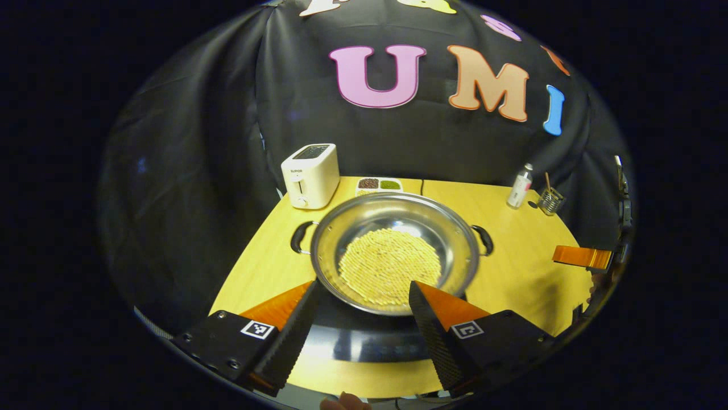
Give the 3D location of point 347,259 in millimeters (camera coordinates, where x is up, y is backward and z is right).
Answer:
(-107, -321, -31)

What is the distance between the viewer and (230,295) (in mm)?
263

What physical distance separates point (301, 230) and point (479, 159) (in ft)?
2.19

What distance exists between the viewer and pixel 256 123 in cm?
56.2

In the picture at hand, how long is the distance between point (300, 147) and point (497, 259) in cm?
77.1

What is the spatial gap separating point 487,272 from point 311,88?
0.79 metres

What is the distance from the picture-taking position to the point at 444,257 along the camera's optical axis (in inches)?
12.16

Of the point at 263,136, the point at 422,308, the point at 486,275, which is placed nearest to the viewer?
the point at 422,308

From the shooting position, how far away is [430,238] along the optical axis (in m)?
0.35

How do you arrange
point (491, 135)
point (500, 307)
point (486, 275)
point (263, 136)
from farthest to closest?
point (263, 136) → point (491, 135) → point (486, 275) → point (500, 307)

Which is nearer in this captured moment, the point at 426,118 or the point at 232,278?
the point at 232,278

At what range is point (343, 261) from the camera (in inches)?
12.50

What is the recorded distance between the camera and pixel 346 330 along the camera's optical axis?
0.712ft

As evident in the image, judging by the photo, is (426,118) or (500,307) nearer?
(500,307)

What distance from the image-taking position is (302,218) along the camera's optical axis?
1.595ft

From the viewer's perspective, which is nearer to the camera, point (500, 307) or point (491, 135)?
point (500, 307)

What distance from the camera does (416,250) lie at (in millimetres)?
335

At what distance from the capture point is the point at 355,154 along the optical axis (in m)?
0.65

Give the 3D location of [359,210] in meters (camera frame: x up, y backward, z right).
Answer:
(-0.007, -0.367, -0.011)

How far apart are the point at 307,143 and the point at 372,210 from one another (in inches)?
17.80

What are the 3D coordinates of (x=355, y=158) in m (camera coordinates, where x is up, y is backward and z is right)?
(0.212, -0.658, -0.033)

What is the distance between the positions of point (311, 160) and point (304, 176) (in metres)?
0.05

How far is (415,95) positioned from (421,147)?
0.21 metres
